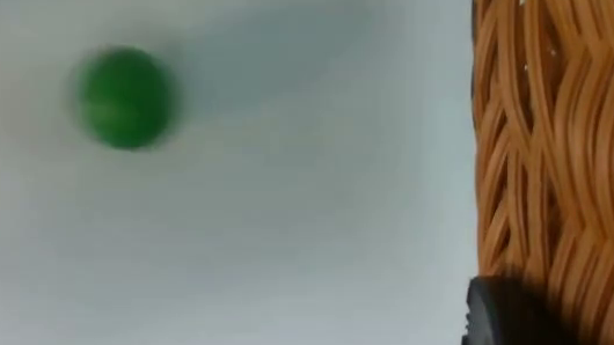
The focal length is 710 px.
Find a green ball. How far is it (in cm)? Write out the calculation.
Pixel: (128, 93)
Edges: (126, 48), (126, 148)
Span in the image = 148 - 48 = 100 px
Actual span: about 4.6 cm
Distance from the camera = focal length * actual span / span in the image = 710 * 4.6 / 100 = 32.7 cm
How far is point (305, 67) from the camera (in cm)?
36.0
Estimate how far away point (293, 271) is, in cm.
35.7
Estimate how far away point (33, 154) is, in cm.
31.5
